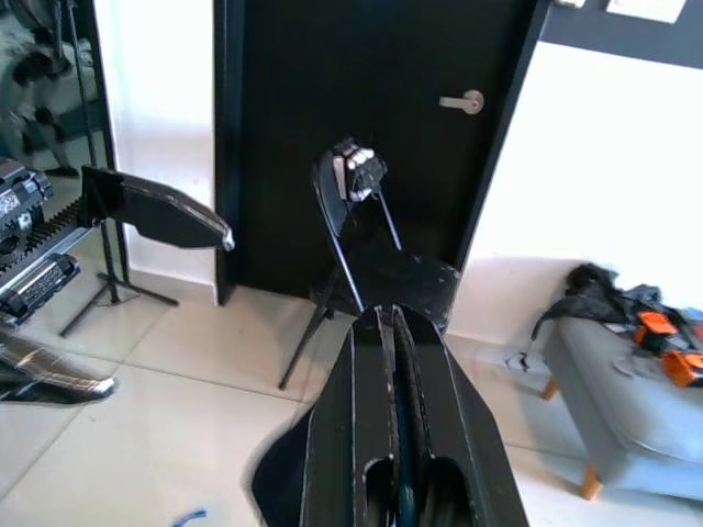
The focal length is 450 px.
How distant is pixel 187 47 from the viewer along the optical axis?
116.9cm

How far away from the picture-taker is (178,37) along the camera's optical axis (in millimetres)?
1161

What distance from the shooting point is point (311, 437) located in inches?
2.80

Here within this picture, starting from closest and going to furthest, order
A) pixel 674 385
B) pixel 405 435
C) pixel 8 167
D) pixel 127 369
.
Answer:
pixel 405 435
pixel 8 167
pixel 674 385
pixel 127 369

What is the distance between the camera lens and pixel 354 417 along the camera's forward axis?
0.07 m

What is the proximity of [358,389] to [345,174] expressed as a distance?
103.3 cm

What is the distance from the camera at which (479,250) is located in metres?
1.31

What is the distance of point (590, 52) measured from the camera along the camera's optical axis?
41.55 inches

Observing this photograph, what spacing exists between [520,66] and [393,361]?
1.19 metres

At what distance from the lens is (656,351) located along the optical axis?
1056 millimetres

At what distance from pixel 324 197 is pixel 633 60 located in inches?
31.52

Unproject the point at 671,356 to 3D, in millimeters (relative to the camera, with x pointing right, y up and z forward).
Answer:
(743, -236, 1020)

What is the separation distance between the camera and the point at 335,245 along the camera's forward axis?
3.388 ft

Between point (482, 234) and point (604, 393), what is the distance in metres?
0.51

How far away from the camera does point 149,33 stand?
3.821 feet

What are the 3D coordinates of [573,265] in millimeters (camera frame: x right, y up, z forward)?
(649, -30, 1286)

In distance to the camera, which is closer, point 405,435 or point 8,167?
point 405,435

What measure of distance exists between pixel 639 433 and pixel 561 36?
0.90 metres

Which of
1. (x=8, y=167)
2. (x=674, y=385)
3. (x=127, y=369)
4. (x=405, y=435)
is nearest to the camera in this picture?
(x=405, y=435)

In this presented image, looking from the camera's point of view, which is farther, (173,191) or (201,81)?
(201,81)

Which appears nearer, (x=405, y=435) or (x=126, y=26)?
(x=405, y=435)

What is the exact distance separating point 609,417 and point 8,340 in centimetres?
110.4

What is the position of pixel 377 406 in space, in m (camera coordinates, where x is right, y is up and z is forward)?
(0.004, -0.024, 0.071)
